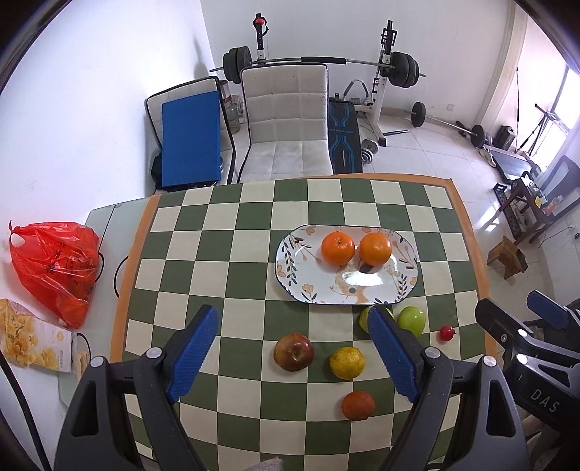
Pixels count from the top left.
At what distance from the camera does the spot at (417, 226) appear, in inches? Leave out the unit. 17.9
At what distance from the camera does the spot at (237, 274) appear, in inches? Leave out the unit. 16.7
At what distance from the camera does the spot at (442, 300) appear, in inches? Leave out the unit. 14.6
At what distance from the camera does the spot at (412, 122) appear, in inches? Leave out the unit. 72.7
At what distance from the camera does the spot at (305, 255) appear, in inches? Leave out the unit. 16.8
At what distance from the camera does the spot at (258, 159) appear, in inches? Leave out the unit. 39.4
